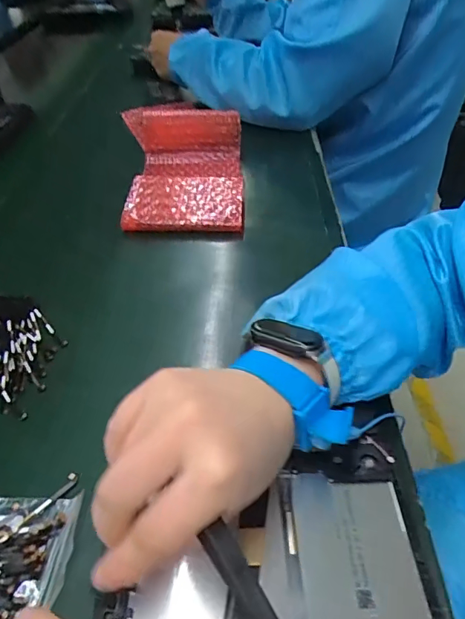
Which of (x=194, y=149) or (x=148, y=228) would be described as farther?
(x=194, y=149)

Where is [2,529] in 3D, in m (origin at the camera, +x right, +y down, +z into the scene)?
(-0.128, 0.123, 0.258)

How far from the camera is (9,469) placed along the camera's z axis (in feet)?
0.946

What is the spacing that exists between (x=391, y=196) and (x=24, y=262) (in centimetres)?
62.1

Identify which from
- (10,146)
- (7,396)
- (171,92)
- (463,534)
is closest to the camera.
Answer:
(7,396)

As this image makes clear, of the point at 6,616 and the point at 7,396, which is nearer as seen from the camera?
the point at 6,616

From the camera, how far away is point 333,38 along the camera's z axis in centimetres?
58.3

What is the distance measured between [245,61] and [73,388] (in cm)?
55.1

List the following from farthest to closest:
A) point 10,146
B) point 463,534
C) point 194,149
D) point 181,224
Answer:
point 10,146
point 194,149
point 181,224
point 463,534

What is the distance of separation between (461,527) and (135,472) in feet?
1.102

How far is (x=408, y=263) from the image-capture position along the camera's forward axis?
1.047ft

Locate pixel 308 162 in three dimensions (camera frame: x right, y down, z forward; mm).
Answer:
(100, -192, 605)

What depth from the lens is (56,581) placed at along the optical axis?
0.241 meters

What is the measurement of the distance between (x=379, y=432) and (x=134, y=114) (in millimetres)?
638

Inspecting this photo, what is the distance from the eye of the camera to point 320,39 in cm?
57.1

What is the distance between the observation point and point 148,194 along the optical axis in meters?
0.508

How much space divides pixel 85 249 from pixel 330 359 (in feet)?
1.032

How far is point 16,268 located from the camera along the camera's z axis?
0.460 metres

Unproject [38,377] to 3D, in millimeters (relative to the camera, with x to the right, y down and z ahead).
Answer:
(-144, 50, 343)

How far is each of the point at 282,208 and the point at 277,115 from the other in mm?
196

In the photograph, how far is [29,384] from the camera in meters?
0.339

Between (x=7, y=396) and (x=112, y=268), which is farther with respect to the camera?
(x=112, y=268)

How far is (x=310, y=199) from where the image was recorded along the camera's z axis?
21.46 inches
